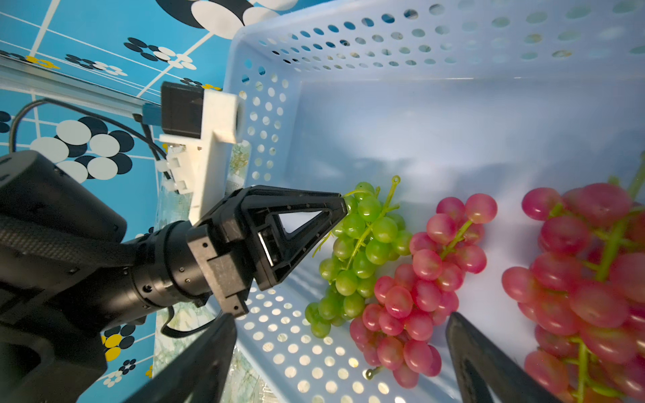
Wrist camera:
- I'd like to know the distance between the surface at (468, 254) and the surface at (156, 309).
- The surface at (156, 309) lies at a distance from the surface at (468, 254) of about 9.2 inches.
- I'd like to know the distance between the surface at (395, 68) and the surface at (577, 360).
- The surface at (577, 360) lies at a distance from the surface at (395, 68) of about 8.1 inches.
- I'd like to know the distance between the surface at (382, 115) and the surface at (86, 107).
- The surface at (86, 107) lies at a distance from the surface at (382, 115) of about 25.1 inches.
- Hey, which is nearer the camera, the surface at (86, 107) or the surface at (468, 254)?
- Between the surface at (86, 107) and the surface at (468, 254), the lens is nearest to the surface at (468, 254).
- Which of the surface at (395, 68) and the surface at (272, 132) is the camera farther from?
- Out of the surface at (395, 68) and the surface at (272, 132), the one further from the camera is the surface at (272, 132).
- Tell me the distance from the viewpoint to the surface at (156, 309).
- The image puts the surface at (156, 309) at a depth of 6.9 inches.
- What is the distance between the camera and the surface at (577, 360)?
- The distance between the lens and the surface at (577, 360) is 4.5 inches.
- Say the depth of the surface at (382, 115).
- The camera depth at the surface at (382, 115) is 8.0 inches.
